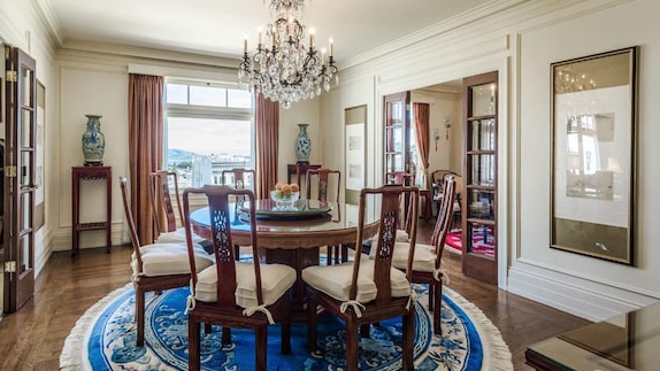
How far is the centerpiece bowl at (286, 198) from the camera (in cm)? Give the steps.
Edge pixels: (270, 195), (299, 195)
Real span ≈ 26.1 cm
Span in the image = 299 − 270 = 29 px
Focal length ≈ 370 px
Depth = focal length × real span / span in the image = 370 × 26.1 / 29 = 333.0 cm
